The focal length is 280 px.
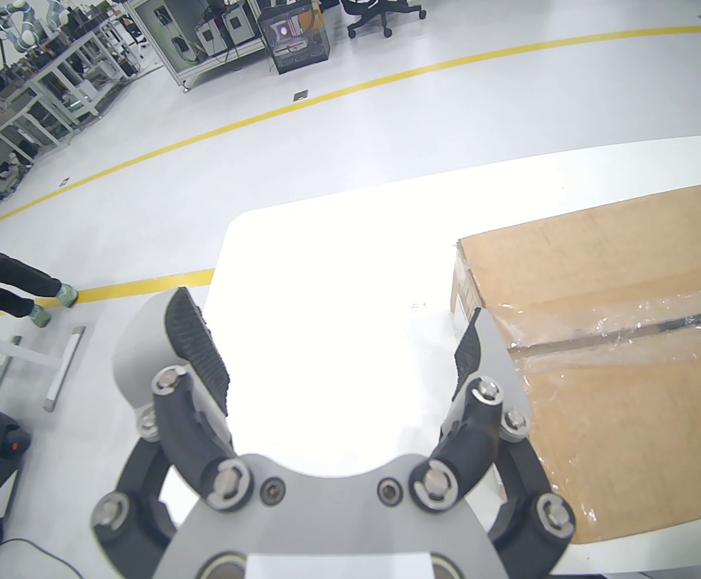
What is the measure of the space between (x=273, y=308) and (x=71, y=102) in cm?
520.3

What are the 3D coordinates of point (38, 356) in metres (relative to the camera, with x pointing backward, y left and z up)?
(-1.262, 1.649, -0.353)

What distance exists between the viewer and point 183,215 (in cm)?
173.2

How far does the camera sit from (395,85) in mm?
1853

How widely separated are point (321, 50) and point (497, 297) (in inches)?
114.94

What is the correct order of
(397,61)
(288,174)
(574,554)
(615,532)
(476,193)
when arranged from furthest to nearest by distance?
(397,61) → (288,174) → (476,193) → (574,554) → (615,532)

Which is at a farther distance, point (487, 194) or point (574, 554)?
point (487, 194)

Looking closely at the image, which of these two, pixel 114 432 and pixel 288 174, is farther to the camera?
pixel 288 174

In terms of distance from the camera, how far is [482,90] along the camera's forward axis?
1.61 metres

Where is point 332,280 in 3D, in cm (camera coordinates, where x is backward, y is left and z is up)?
(-48.9, 3.1, 1.6)

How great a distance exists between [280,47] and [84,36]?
3.18 meters

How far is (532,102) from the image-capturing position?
146.9cm

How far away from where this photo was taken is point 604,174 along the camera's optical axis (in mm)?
455

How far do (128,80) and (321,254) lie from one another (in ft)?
17.81

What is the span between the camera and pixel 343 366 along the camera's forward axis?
411 millimetres

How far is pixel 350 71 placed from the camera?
6.904ft

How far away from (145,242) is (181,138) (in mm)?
1168

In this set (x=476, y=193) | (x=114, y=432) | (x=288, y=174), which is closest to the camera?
(x=476, y=193)

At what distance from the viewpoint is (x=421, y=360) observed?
38.9cm

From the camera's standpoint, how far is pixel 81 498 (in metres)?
0.98

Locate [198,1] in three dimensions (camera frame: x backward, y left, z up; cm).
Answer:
(-246.4, 147.8, 282.8)

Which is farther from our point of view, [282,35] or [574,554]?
[282,35]

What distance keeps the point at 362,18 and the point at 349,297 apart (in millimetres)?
3024
